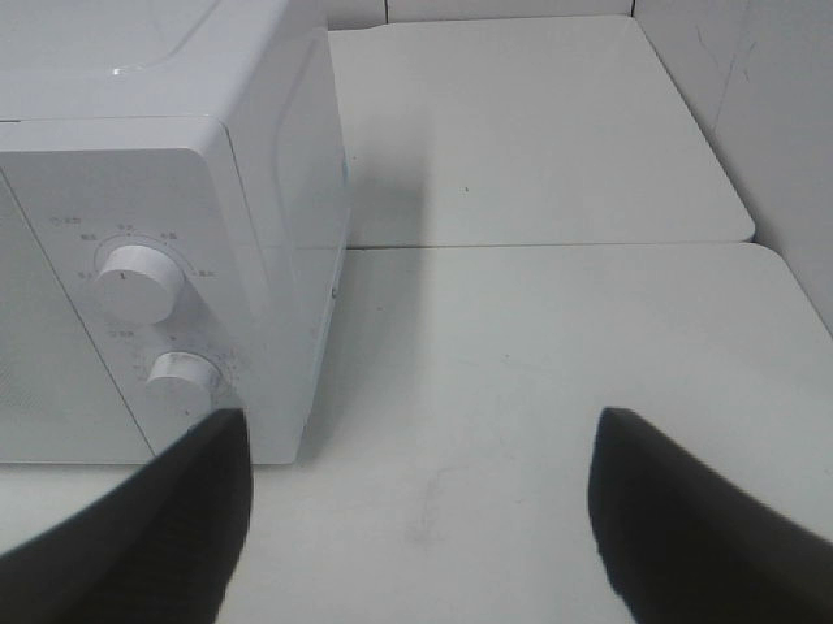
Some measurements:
To center on the knob at pixel (x=139, y=282), the arm must translate left.
Measured from the camera, the white microwave at pixel (x=175, y=211) is 0.30 m away.
Measured from the camera, the knob at pixel (x=139, y=282) is 0.30 m away.
